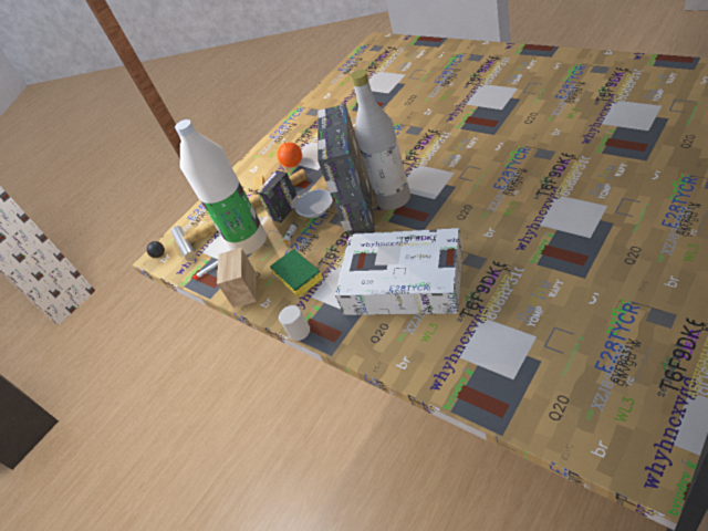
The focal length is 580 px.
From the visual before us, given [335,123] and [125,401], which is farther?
[125,401]

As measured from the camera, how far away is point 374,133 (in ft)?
3.618

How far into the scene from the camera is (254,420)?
79.86 inches

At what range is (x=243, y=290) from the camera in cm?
113.5

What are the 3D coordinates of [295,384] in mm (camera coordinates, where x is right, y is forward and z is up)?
(-208, 2086, -425)

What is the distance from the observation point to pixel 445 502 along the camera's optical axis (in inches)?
66.15

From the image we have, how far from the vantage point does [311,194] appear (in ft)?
4.319

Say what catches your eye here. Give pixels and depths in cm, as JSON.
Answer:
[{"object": "cylinder", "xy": [294, 323], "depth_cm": 103.3}, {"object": "bottle", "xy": [378, 147], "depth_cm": 112.3}, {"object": "bowl", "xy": [313, 202], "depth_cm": 131.6}]

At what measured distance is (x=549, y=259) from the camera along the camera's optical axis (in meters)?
1.045

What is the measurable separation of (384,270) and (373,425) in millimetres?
995

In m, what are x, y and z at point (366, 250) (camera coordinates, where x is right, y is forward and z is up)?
(0.024, 1.093, 0.028)

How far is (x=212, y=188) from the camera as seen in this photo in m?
1.130

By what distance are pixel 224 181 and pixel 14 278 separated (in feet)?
5.654

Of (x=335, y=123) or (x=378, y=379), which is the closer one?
(x=378, y=379)

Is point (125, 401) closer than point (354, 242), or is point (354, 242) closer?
point (354, 242)

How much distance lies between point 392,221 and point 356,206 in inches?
3.96

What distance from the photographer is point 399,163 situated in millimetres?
1176

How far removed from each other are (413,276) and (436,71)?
2.514ft
